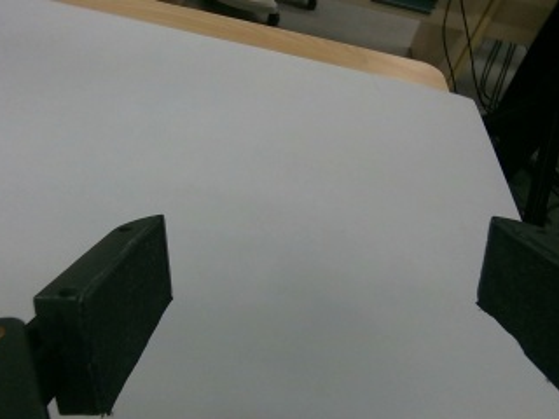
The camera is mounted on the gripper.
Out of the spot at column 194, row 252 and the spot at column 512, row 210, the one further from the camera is the spot at column 512, row 210.
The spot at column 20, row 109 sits 0.246m from the camera.
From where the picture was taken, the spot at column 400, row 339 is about 0.184m away.
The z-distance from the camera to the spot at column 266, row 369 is 0.165m.
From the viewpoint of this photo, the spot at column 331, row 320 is 0.185m away.
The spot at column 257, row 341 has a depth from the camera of 0.173m.
